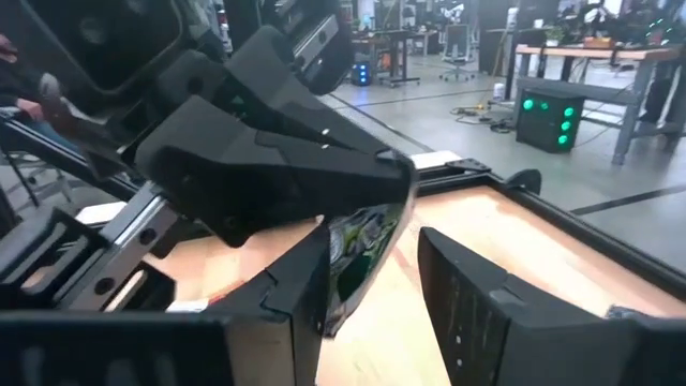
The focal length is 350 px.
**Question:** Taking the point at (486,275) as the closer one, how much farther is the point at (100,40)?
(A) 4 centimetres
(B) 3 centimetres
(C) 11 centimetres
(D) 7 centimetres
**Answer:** A

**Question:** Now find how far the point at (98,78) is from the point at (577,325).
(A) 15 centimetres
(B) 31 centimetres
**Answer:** A

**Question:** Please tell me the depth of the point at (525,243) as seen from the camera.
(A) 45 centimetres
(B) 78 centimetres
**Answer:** A

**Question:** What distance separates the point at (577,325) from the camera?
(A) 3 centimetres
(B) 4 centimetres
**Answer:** B

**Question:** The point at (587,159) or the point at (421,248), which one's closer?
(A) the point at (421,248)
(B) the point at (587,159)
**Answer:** A

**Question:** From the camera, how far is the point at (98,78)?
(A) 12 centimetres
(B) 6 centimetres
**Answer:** A

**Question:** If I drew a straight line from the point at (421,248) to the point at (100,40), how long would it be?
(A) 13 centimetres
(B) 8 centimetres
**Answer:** A

